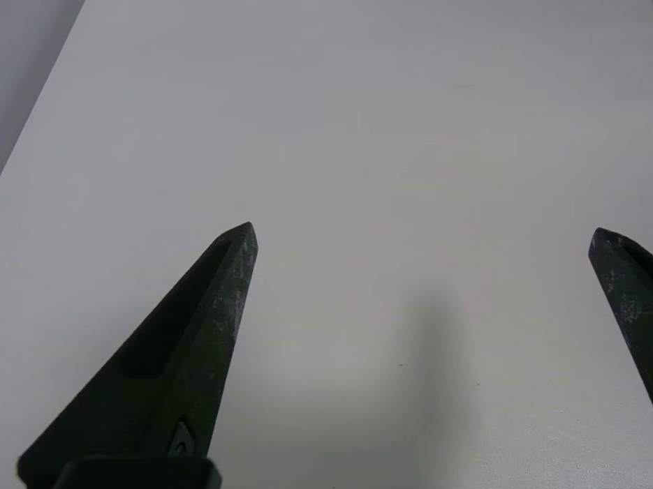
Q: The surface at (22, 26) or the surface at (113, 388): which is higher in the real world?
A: the surface at (113, 388)
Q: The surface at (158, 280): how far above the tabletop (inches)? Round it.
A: approximately 0 inches
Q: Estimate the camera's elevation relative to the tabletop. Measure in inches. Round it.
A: approximately 8 inches
